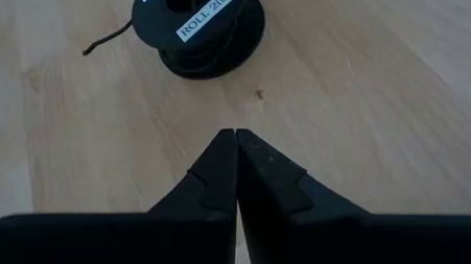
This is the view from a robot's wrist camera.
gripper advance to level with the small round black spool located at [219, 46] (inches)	3.1
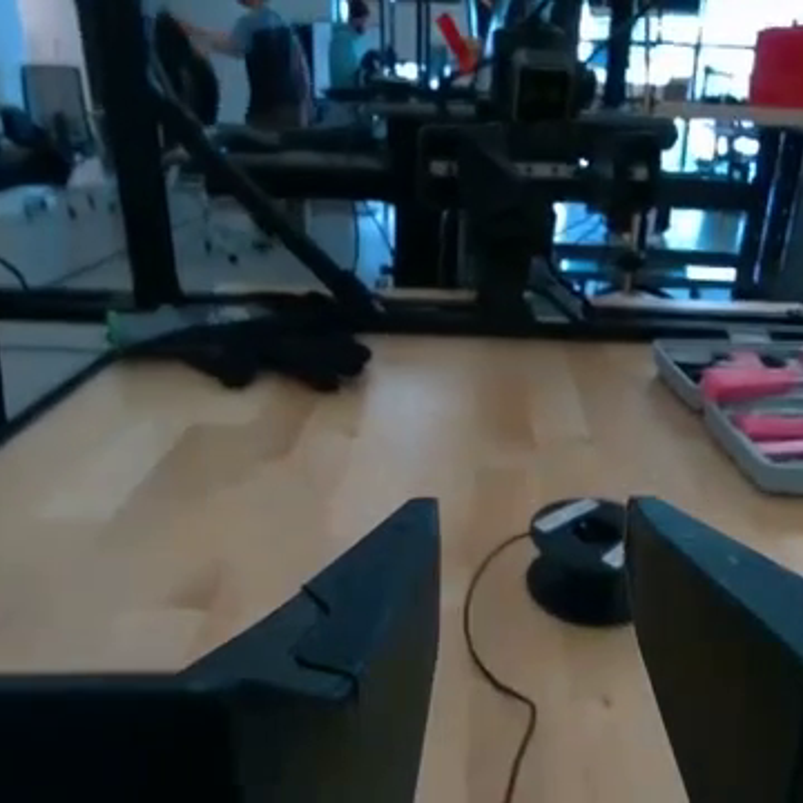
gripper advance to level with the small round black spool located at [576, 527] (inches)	9.1
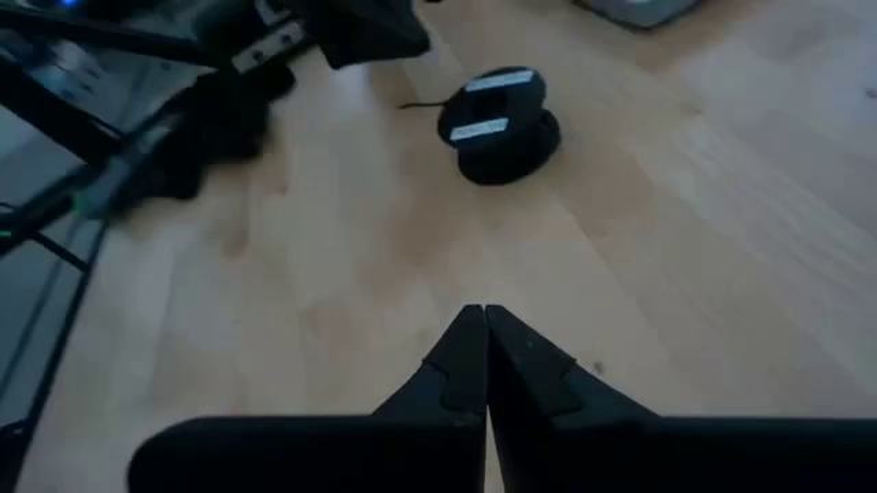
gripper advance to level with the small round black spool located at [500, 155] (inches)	6.4
